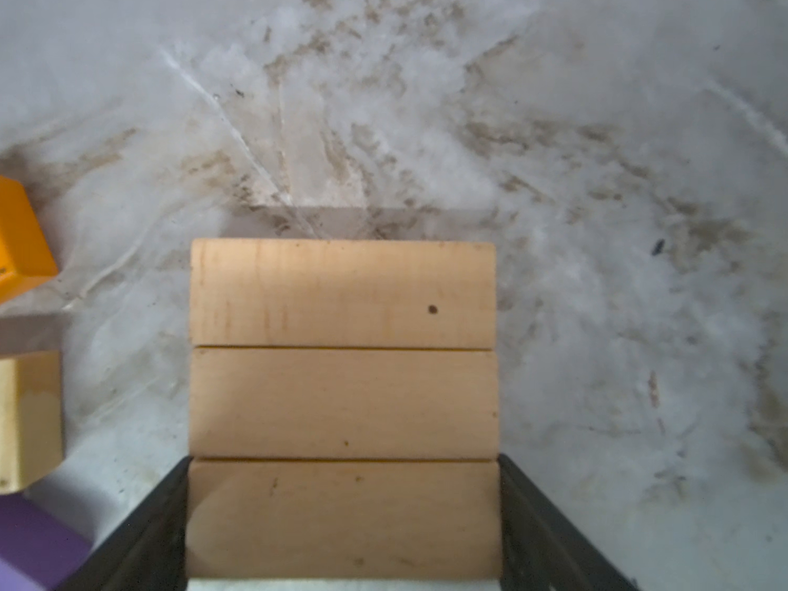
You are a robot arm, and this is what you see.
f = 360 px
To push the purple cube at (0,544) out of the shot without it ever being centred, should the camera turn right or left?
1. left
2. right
2
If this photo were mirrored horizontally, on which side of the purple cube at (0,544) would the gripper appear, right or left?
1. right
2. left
2
